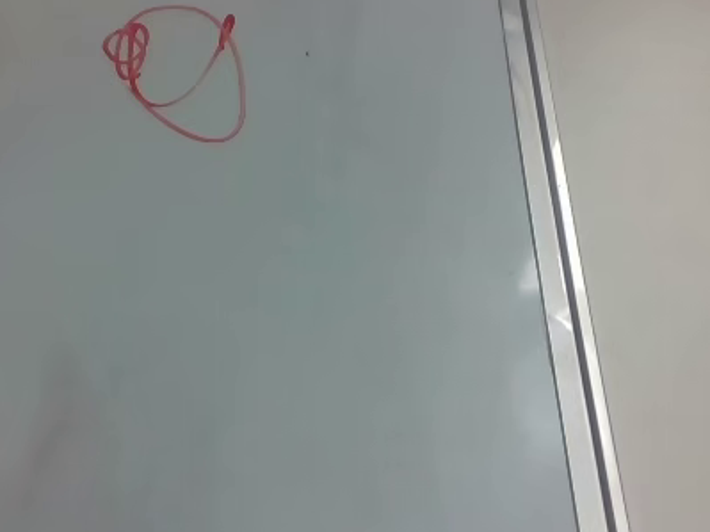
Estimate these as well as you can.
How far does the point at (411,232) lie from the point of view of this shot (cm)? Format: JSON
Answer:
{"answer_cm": 48.0}
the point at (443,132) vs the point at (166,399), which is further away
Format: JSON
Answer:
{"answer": "point at (443,132)"}
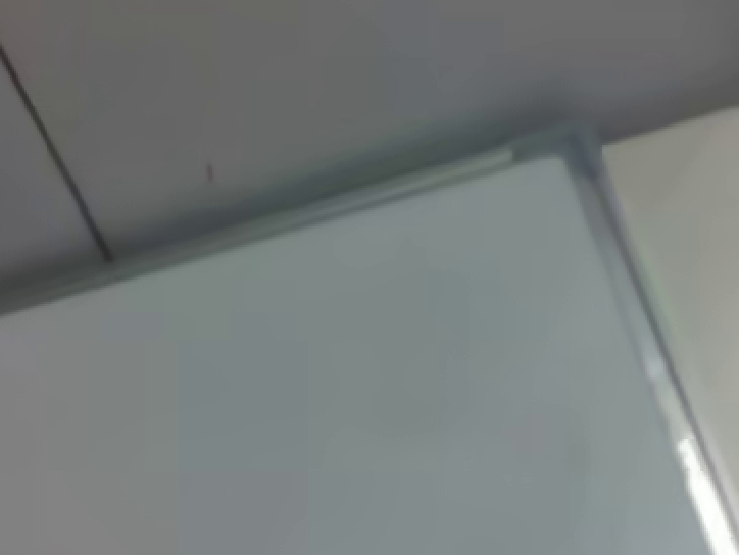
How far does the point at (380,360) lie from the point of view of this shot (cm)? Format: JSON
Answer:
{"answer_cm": 65.6}
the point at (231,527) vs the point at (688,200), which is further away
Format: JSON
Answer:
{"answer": "point at (688,200)"}
